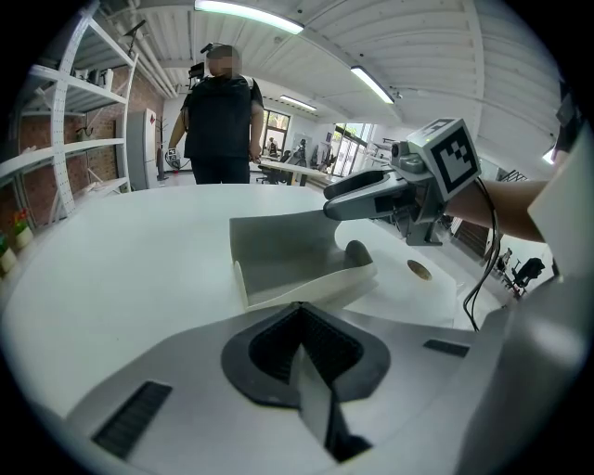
the surface at 369,208 depth from viewpoint: 6 inches
the surface at 269,281 range from camera: 6 inches
the surface at 400,173 distance from viewpoint: 5 inches
estimated 3D distance, the surface at 256,293 to the surface at 369,208: 6 inches
depth of the surface at 384,295: 6 inches
the surface at 277,116 distance from lens: 168 inches
distance camera to the surface at 206,230: 8 inches
the surface at 256,293 distance to camera: 5 inches
